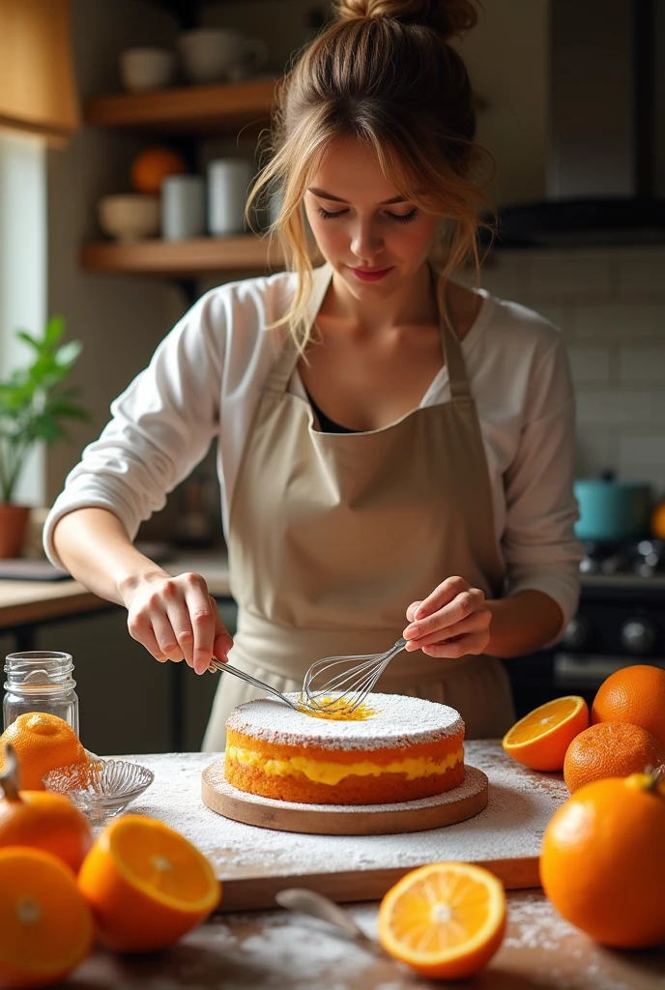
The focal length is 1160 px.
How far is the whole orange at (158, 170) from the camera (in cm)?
316.6
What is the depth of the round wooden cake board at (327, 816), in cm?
104.5
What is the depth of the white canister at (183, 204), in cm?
306.6
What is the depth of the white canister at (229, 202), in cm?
301.0
